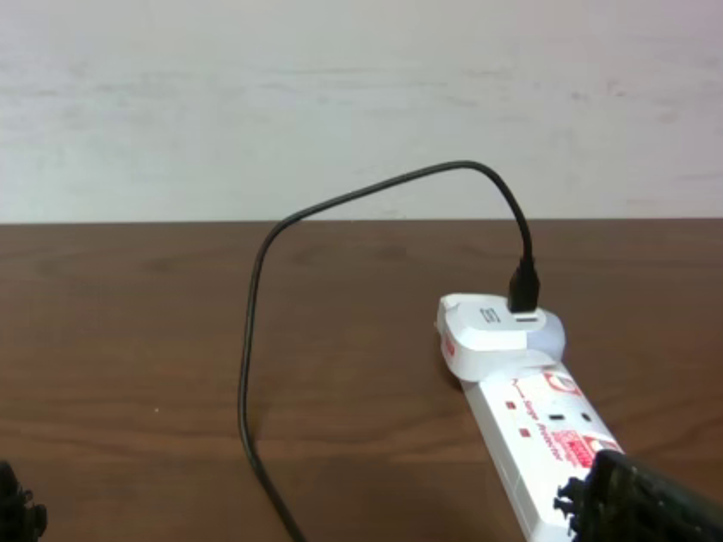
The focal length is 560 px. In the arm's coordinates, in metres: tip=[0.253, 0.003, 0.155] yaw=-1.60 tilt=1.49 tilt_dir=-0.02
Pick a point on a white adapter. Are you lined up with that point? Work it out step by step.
White adapter: at (546, 436)
Going straight down, the gripper lands: below the image
Error right in the image ~ 0.129 m
Error up in the image ~ 0.159 m
Image right, in the arm's axes = (cos(yaw), sin(yaw)) = (cos(-1.60), sin(-1.60)) = (-0.029, -1.000)
Image up, in the arm's axes = (-sin(yaw), cos(yaw)) = (1.000, -0.029)
Move = error right * image right + error up * image up = 0.129 * (-0.029, -1.000) + 0.159 * (1.000, -0.029) = (0.155, -0.134) m
New position = tip + move = (0.253, 0.003) + (0.155, -0.134) = (0.408, -0.131) m
Length of the move = sqrt(0.155**2 + (-0.134)**2) = 0.205 m
Lined up (within 0.02 m)? 0.205 >= 0.02, so no
